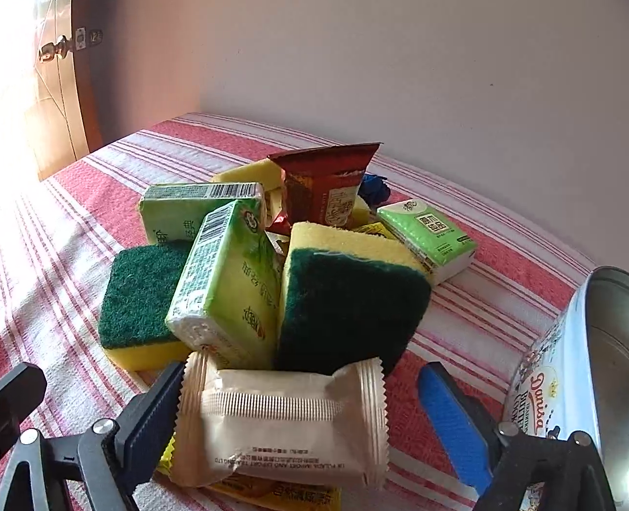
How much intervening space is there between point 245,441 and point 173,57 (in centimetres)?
62.8

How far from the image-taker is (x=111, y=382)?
11.6 centimetres

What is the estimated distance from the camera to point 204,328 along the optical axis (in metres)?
0.08

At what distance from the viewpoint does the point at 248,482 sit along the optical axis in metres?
0.08

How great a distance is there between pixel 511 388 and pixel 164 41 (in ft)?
2.33

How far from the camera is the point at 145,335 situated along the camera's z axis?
105 mm

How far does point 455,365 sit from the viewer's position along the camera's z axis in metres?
0.14

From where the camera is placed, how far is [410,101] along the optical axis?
31.7cm

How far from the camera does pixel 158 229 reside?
0.489 ft

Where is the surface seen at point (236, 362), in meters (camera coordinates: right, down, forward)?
(-0.026, 0.035, 0.093)

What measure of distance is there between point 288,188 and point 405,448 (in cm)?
13.7

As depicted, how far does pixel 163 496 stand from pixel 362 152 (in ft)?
0.60

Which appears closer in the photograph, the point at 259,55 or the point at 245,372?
the point at 245,372

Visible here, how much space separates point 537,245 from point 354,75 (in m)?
0.29

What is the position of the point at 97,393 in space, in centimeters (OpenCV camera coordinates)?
(-11.0, 6.7, 11.0)

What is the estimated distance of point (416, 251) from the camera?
0.18m

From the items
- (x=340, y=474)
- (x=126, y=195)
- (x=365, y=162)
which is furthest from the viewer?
(x=126, y=195)

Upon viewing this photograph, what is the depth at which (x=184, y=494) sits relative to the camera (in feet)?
0.28

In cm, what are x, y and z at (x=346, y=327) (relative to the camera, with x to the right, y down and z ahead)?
(1.0, 2.2, 9.0)

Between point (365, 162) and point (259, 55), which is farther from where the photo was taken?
point (259, 55)

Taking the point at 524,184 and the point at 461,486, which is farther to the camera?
the point at 524,184

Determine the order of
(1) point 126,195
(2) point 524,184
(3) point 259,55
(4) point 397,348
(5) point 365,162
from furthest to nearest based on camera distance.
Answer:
(3) point 259,55 > (2) point 524,184 > (1) point 126,195 > (5) point 365,162 > (4) point 397,348

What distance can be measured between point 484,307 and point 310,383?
0.498 feet
